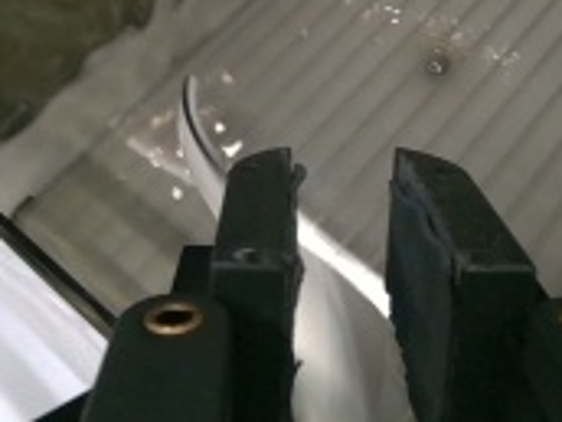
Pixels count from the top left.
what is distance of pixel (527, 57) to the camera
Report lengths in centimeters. 22.2 cm.
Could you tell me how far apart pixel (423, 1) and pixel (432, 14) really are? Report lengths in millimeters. 8 mm.
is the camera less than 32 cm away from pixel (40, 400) Yes.
